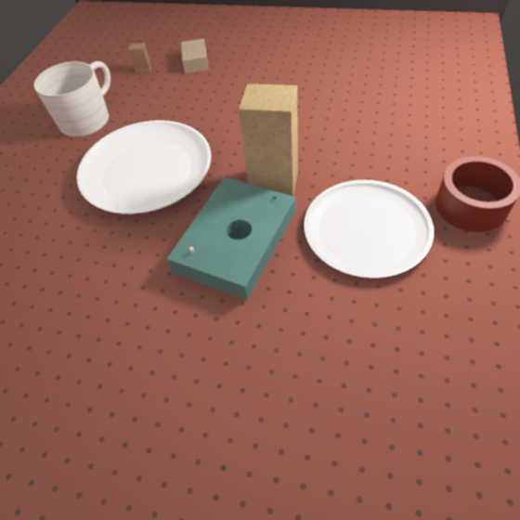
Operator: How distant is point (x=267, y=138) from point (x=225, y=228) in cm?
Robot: 13 cm
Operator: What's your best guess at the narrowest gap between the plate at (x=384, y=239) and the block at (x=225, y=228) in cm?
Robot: 2 cm
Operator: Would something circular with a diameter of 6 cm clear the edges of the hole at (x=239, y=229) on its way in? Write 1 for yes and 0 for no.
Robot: 0
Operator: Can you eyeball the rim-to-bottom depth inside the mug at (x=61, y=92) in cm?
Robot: 8 cm
